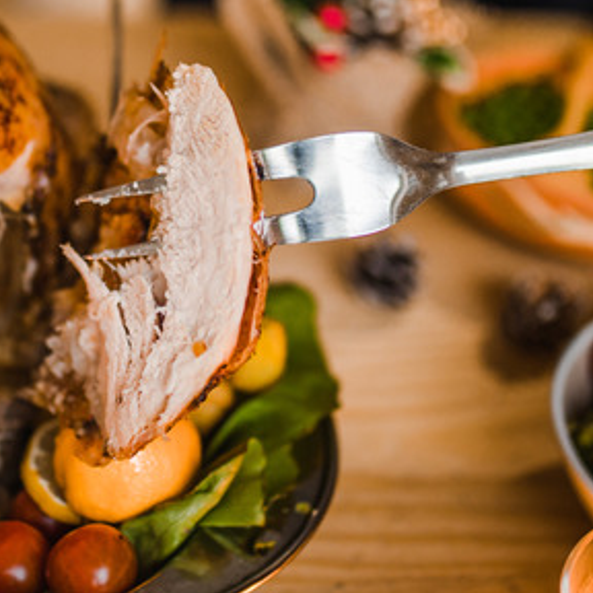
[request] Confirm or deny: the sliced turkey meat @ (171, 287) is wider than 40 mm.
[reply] yes
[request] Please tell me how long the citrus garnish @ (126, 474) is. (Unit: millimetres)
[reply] 58 mm
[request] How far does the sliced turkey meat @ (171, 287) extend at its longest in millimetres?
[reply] 130 mm
